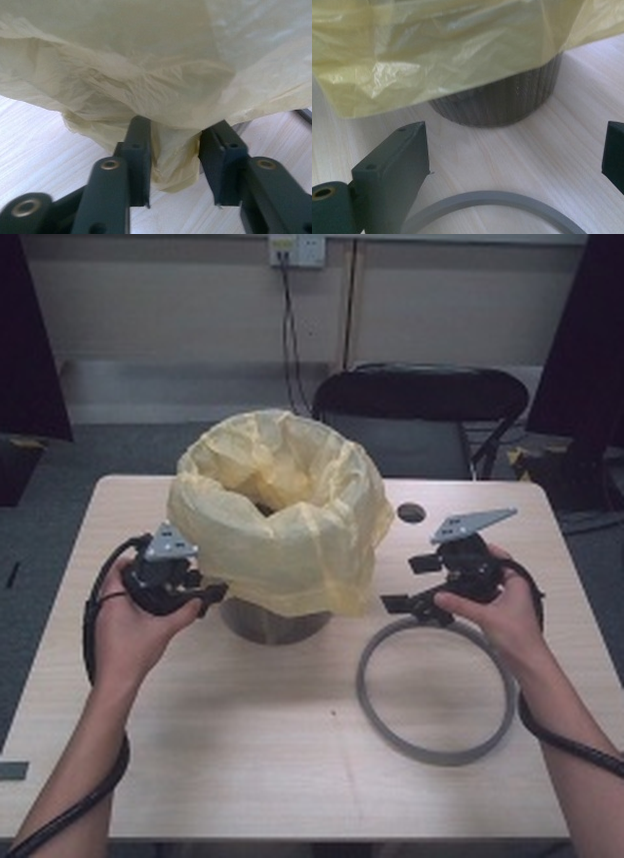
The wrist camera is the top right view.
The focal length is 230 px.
- point [356, 126] camera distance: 11.6 in
- point [593, 188] camera distance: 7.6 in
- the grey bin near [503, 101] camera distance: 8.6 in
- point [525, 214] camera distance: 7.6 in
- point [522, 141] camera distance: 9.2 in
